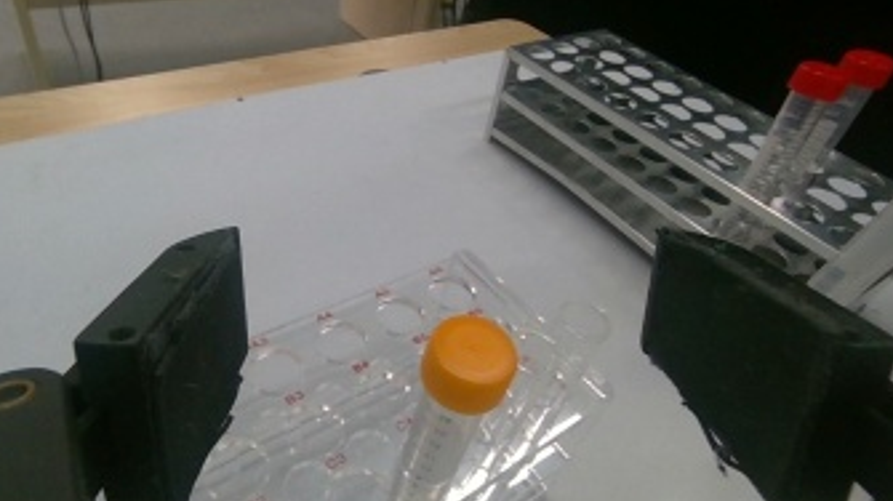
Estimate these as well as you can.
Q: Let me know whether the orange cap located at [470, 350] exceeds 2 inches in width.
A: No
